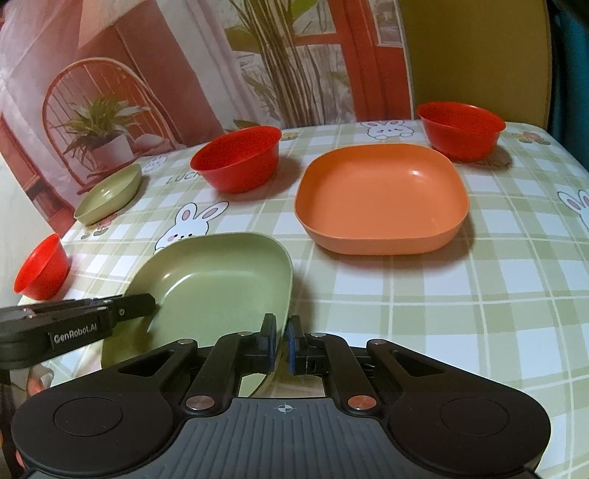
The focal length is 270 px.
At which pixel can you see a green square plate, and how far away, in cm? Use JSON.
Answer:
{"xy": [220, 279], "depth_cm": 20.8}

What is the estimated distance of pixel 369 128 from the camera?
38.8cm

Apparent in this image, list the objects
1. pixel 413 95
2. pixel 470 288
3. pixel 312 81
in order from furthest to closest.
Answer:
pixel 312 81 > pixel 413 95 > pixel 470 288

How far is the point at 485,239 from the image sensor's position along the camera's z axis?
0.609 ft

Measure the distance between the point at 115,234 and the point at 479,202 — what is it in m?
0.470

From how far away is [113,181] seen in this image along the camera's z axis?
1.596 feet

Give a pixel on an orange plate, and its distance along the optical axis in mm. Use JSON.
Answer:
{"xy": [383, 199], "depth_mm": 249}

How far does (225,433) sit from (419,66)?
53.4 centimetres

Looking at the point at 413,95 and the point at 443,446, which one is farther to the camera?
the point at 413,95

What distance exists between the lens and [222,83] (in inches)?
18.18

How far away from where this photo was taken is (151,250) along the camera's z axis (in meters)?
0.303

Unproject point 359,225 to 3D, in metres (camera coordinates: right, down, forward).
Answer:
(0.069, -0.027, 0.236)

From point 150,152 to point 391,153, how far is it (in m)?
0.613

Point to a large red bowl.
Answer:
(237, 157)

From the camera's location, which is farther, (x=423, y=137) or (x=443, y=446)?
(x=423, y=137)

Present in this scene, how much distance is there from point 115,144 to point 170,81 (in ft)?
0.881

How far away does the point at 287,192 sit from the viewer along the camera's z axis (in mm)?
308

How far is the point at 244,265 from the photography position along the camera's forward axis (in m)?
0.204

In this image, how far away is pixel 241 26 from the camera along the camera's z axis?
14.13 inches

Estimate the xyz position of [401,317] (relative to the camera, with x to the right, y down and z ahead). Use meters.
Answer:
(0.081, 0.041, 0.169)
